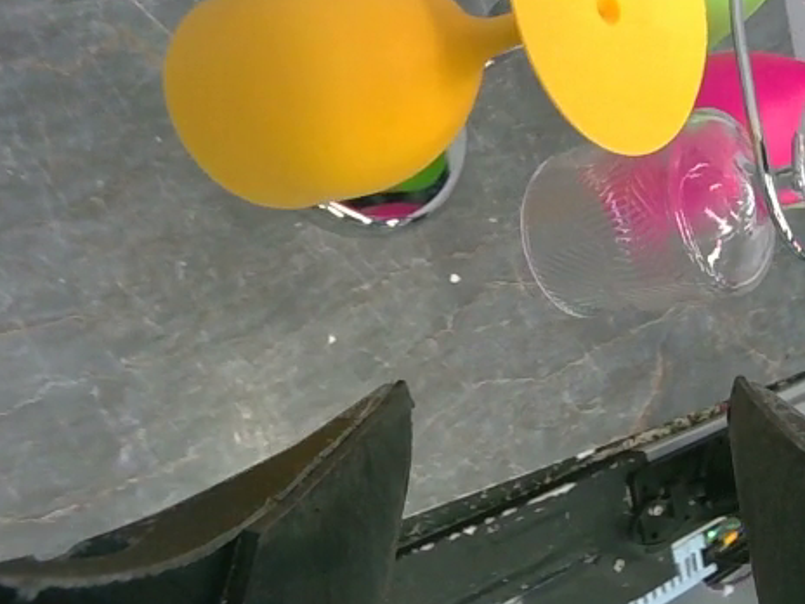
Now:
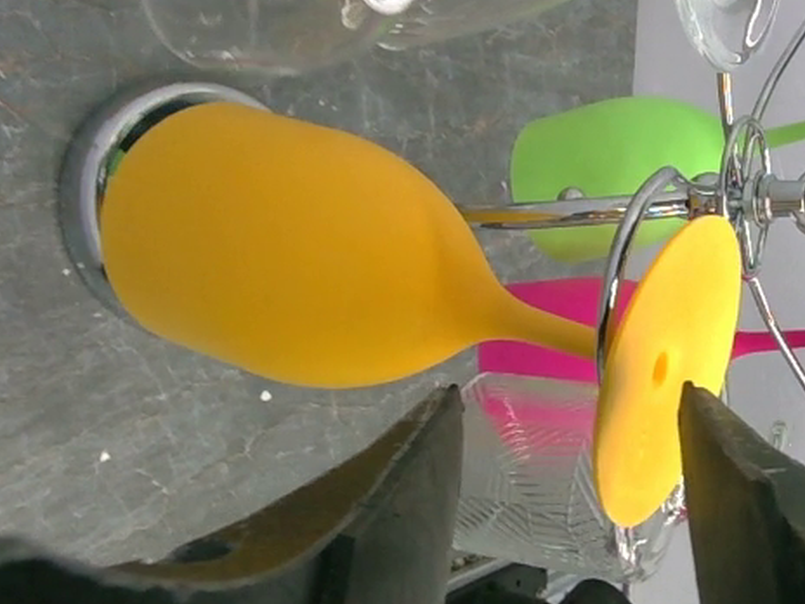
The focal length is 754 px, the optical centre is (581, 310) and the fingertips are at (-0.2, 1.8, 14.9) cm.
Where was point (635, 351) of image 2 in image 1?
out of view
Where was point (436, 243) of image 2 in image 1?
[425, 7]
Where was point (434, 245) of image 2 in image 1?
[425, 9]
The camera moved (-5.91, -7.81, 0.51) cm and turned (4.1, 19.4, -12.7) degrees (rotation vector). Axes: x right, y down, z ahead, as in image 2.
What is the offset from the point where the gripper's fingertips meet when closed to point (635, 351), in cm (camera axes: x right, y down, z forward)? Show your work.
Same point in image 1: out of view, so can't triangulate
Depth ≈ 15.7 cm
Right of the camera = (x - centre x) × depth / focal length = (635 - 581) × 15.7 / 754 = 1.1 cm
Down from the camera = (y - centre y) × depth / focal length = (351 - 310) × 15.7 / 754 = 0.9 cm
From the fingertips = (right, down, depth) - fingertips = (1.1, 0.9, 15.7) - (-0.2, 1.8, 14.9) = (1.3, -0.9, 0.8) cm
Would the fingertips close on that exact spot? maybe
